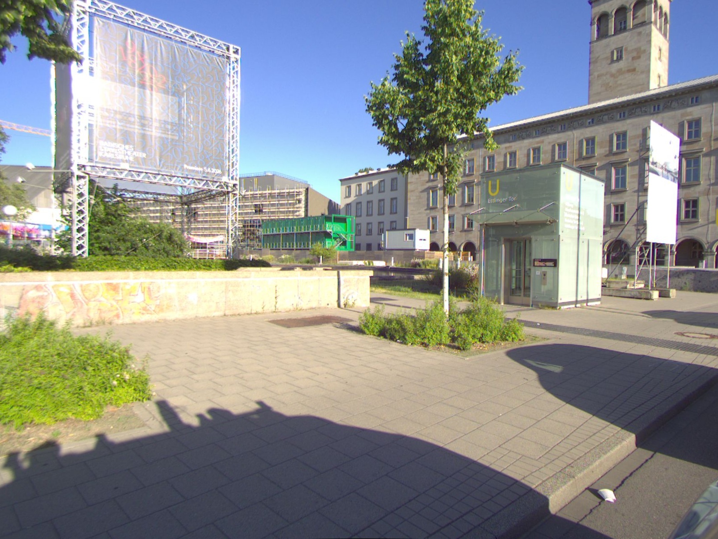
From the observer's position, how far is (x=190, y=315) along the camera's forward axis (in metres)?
9.02

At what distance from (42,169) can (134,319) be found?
814 cm

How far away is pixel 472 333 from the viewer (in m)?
7.24

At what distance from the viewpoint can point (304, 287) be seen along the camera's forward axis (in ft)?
35.4

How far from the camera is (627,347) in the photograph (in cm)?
732

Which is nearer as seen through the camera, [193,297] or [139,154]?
[193,297]

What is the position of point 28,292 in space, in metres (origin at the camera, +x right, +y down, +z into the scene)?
(-5.35, 0.36, 7.30)

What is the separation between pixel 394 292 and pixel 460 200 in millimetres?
56505

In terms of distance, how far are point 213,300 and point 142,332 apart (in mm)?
2150

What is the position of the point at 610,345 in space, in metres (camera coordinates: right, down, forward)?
(4.27, 1.24, 7.52)

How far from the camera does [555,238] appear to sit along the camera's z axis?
43.6 ft

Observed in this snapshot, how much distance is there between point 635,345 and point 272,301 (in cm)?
725

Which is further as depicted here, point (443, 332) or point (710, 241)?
point (710, 241)

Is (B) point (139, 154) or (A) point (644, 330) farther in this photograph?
(B) point (139, 154)

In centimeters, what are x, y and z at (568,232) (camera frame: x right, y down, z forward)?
(628, -108, 1324)

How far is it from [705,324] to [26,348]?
40.7 feet

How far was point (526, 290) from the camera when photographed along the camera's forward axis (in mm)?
14489

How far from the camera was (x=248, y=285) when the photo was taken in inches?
387

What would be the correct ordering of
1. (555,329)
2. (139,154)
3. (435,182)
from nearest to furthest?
(555,329), (139,154), (435,182)

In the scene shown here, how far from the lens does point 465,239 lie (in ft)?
227

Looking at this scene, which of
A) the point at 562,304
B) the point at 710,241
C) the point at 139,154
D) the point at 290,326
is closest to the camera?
the point at 290,326

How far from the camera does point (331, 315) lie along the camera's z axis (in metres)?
9.79

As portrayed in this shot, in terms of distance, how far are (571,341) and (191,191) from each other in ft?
54.4
